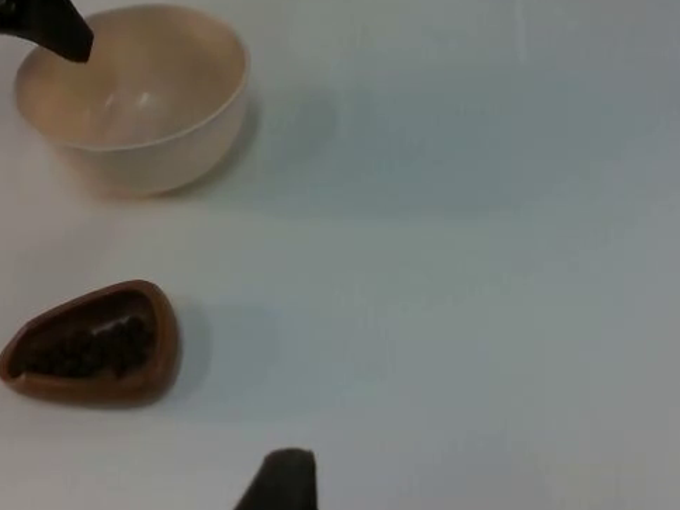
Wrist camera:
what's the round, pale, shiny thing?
an empty bowl
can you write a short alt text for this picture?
a pale round bowl and a brown teardrop-shaped dish with dark bits in it sit on a white surface, with dark gripper tips at the edges.
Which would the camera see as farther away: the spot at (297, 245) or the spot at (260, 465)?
the spot at (297, 245)
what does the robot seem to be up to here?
maybe moving or pouring between containers, but it's not clear
